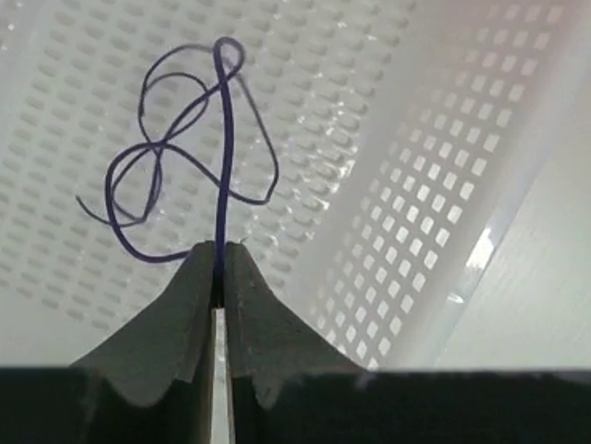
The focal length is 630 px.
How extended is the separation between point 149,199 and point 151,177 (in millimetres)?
13

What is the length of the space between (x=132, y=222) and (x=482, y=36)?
0.201 metres

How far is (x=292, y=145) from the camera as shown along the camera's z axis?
33.1cm

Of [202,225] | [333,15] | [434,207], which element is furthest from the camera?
[202,225]

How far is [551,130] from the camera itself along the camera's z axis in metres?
0.235

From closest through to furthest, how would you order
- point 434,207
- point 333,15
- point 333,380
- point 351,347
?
point 333,380, point 434,207, point 351,347, point 333,15

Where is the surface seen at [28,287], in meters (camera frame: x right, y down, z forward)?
(-0.157, 0.039, 0.346)

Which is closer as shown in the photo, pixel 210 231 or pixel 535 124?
pixel 535 124

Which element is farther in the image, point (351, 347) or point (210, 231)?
point (210, 231)

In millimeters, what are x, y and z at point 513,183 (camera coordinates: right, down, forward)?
(79, -14, 238)

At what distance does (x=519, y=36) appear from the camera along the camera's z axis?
25.2cm

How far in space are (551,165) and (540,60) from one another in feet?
0.403

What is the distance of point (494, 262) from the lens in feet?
1.180

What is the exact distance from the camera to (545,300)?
0.365 metres

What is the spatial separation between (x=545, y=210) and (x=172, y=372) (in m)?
0.318

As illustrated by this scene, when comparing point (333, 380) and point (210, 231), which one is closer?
point (333, 380)

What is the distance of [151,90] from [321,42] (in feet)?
0.305

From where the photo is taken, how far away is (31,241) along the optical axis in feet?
1.115

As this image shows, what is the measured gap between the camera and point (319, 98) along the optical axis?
0.326 metres

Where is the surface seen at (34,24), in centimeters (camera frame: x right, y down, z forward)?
(-14.0, -10.5, 31.0)

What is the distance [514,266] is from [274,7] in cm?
19.3

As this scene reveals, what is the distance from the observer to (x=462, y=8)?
295 mm

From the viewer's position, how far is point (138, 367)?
0.243ft
